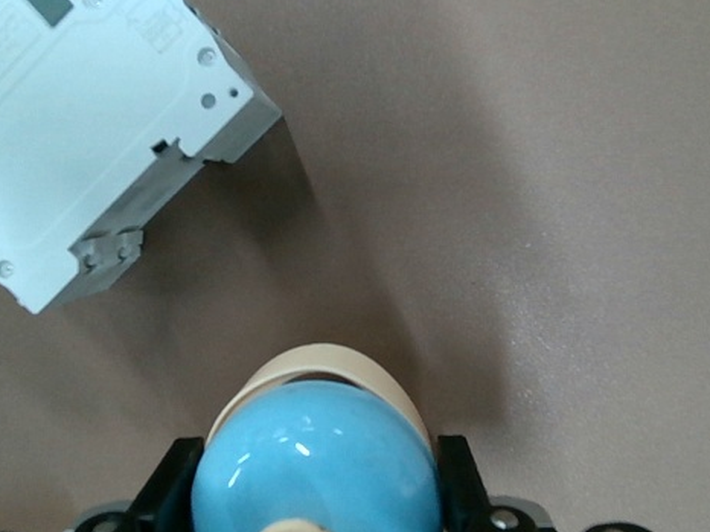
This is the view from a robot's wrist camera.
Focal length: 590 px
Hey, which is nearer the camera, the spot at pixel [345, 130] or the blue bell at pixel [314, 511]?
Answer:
The blue bell at pixel [314, 511], by the look of it.
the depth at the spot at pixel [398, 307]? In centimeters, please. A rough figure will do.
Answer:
Estimated at 16 centimeters.
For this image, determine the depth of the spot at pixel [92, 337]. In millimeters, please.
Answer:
171 millimeters, roughly.
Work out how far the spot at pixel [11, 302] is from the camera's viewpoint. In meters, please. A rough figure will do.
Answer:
Around 0.17 meters.
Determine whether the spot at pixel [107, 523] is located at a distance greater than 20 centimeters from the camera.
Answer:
No
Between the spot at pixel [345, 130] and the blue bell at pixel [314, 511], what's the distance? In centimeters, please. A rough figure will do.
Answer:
Roughly 10 centimeters in a straight line.
